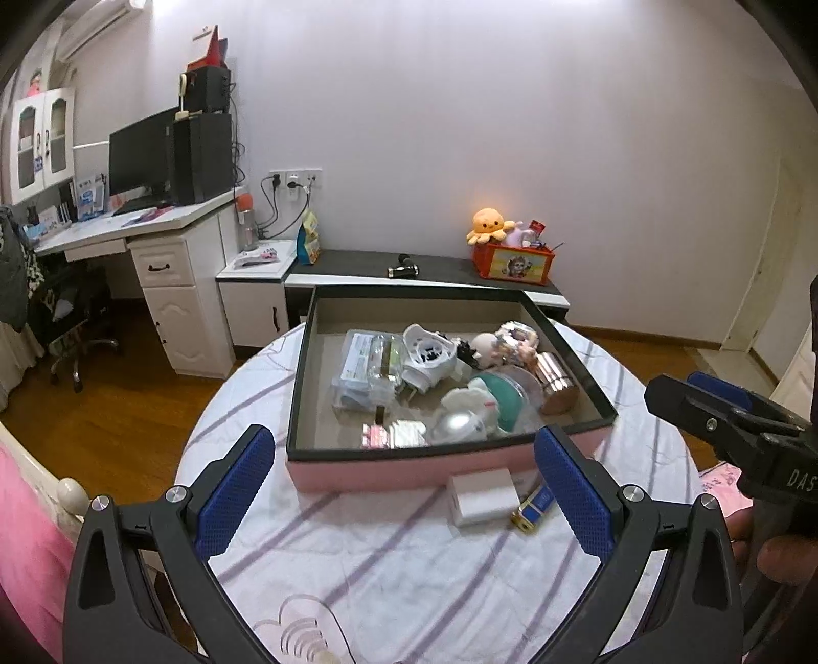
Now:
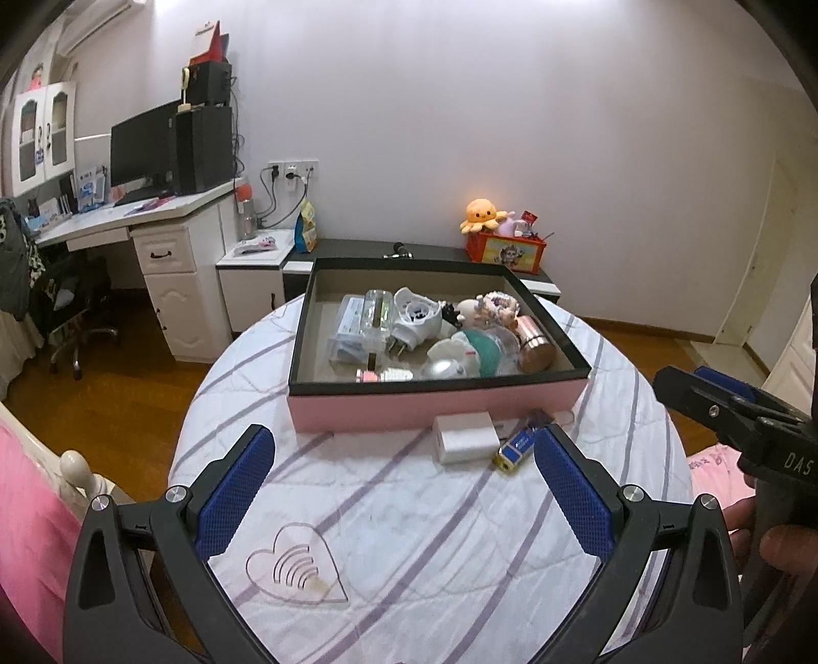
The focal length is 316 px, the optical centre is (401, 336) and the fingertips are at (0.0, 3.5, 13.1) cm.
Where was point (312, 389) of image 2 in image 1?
[313, 455]
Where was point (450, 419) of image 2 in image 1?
[466, 479]
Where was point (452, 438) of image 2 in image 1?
[469, 501]
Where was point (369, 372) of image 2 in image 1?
[377, 427]
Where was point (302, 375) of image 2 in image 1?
[303, 429]
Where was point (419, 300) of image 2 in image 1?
[431, 337]
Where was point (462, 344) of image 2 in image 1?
[481, 394]
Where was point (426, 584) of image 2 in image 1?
[440, 654]
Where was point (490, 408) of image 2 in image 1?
[510, 463]
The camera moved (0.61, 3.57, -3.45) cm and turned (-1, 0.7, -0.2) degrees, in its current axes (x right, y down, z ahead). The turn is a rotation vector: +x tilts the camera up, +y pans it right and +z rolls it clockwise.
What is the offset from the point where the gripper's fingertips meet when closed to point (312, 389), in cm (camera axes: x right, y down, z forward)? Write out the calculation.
In image 1: (313, 455)
Lens distortion: too large to triangulate
Depth by eye ≈ 22.7 cm
Right of the camera ≈ -6.7 cm
Down from the camera ≈ 4.0 cm
Offset = (right, down, depth) - fingertips = (-6.7, 4.0, 22.7) - (0.0, 3.5, 13.1) = (-6.7, 0.5, 9.6) cm
Would closing now pinch that exact spot? no
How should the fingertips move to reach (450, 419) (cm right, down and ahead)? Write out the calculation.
In image 1: (466, 479)
Lens distortion: too large to triangulate
Depth by eye ≈ 25.7 cm
Right of the camera ≈ 4.1 cm
Down from the camera ≈ 7.0 cm
Offset = (right, down, depth) - fingertips = (4.1, 7.0, 25.7) - (0.0, 3.5, 13.1) = (4.1, 3.5, 12.6) cm
Would closing now pinch that exact spot? no
